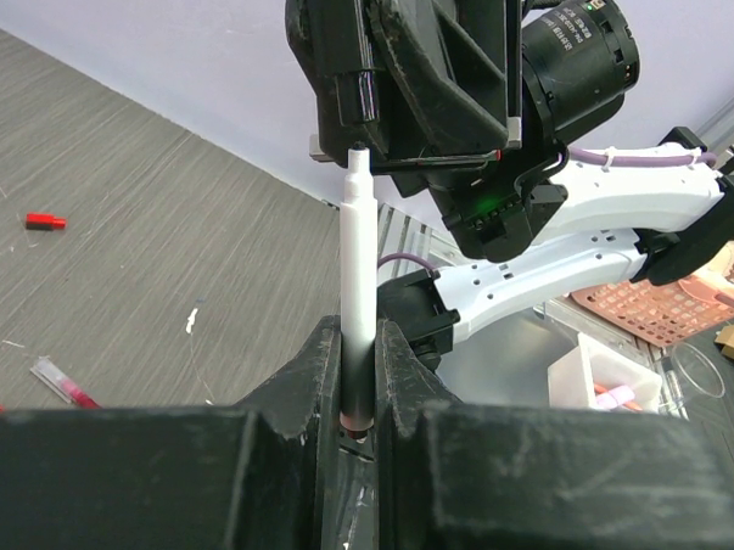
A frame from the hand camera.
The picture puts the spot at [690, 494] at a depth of 32 mm.
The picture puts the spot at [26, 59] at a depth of 612 mm.
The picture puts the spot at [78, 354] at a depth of 417 mm.
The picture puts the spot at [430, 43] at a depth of 113 mm.
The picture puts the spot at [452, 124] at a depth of 136 mm.
